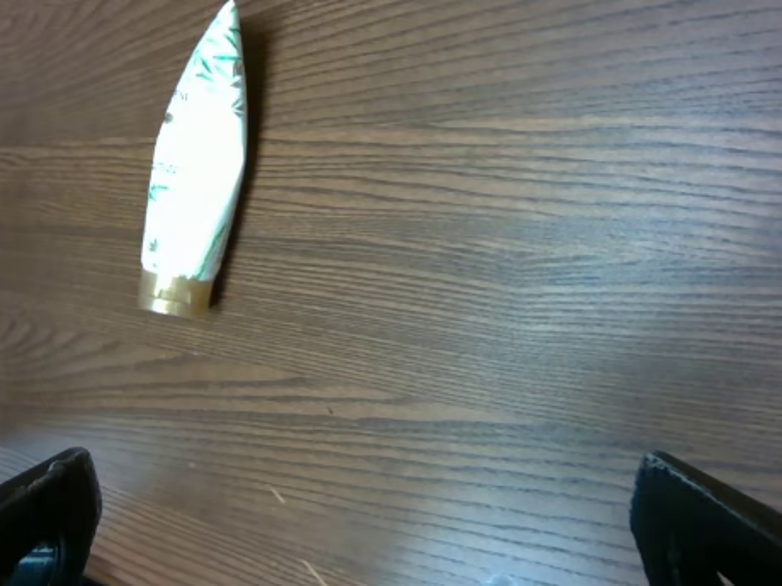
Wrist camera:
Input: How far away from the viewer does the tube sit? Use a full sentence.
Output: From the lens, the tube is about 0.359 meters away.
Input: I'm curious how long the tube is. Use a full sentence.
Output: Measured end to end, the tube is approximately 0.202 meters.
